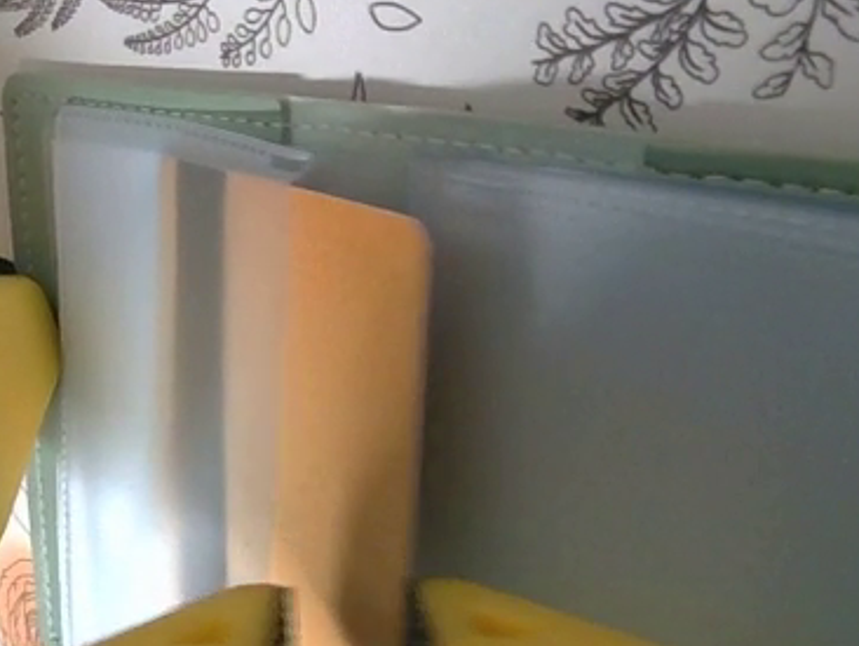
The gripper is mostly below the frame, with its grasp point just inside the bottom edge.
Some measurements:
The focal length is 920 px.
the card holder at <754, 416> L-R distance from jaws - right by 1.4in
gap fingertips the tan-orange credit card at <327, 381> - 1.0in
